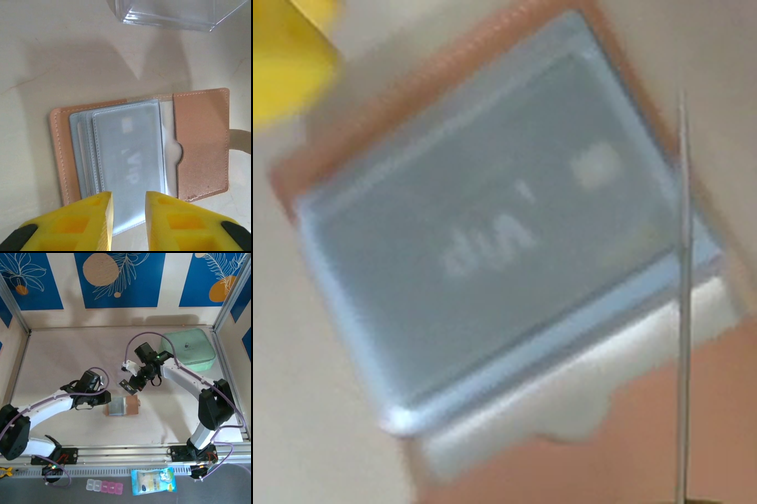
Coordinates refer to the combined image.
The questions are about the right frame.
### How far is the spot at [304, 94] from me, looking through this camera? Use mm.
approx. 161 mm

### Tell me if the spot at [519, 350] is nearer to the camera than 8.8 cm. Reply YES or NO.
NO

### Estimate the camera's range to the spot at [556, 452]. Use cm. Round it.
approx. 21 cm

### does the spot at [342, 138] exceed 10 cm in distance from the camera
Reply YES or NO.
YES

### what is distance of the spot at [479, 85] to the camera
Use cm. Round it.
approx. 22 cm

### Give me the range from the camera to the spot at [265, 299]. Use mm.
approx. 263 mm

